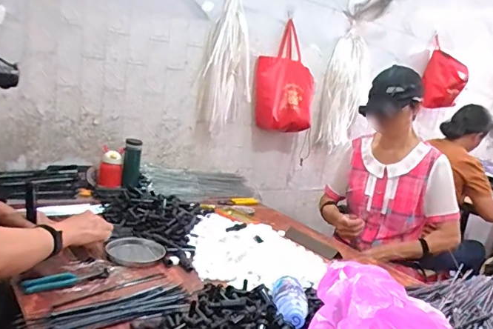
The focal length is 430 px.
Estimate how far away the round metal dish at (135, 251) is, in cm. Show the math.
Edge pixels: (105, 251), (166, 251)
Actual size parallel to the image plane ~ 14.8 cm
Apparent size = 166 - 105 = 61 px
Depth = focal length * actual size / apparent size = 430 * 14.8 / 61 = 104.3 cm
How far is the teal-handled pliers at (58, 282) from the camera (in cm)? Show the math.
Edge pixels: (20, 287), (108, 272)
Actual size parallel to the image plane ~ 18.0 cm
Apparent size = sqrt((108 - 20)**2 + (287 - 272)**2) = 89 px
Depth = focal length * actual size / apparent size = 430 * 18.0 / 89 = 87.0 cm
